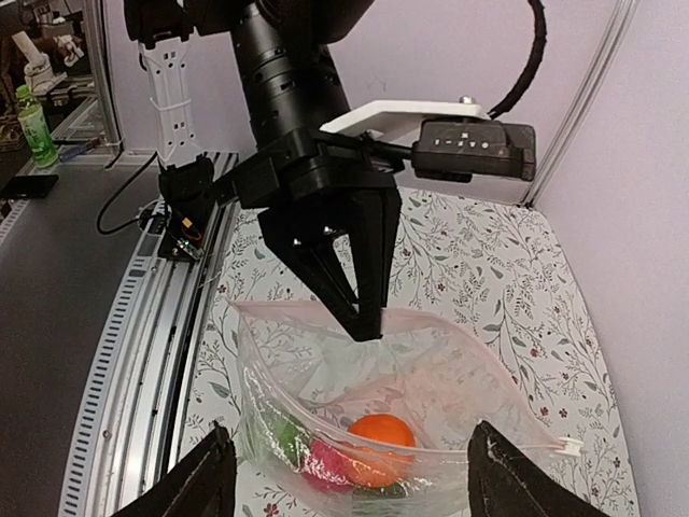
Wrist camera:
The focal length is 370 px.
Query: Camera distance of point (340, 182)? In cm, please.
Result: Around 15.3 centimeters.
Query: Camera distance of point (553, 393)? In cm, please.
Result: Around 50.6 centimeters.
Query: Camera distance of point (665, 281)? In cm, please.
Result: Around 44.8 centimeters.
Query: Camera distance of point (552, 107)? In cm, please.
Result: Around 68.3 centimeters.
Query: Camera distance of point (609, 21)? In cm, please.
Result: Around 51.0 centimeters.
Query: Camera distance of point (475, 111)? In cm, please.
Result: Around 13.4 centimeters.
